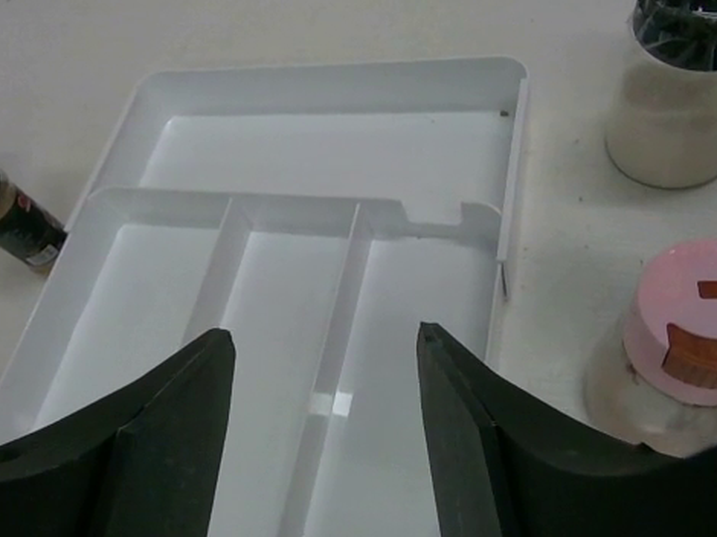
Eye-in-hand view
For the fingers to line up with the pink-capped jar, the hand should shift 0.120m right.
The side-to-side move that centers the gripper on the tray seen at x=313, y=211 is 0.012m left.
The depth of the tray is 0.348m.
Looking down the gripper's axis, the fingertips are behind the pink-capped jar by 0.023m.
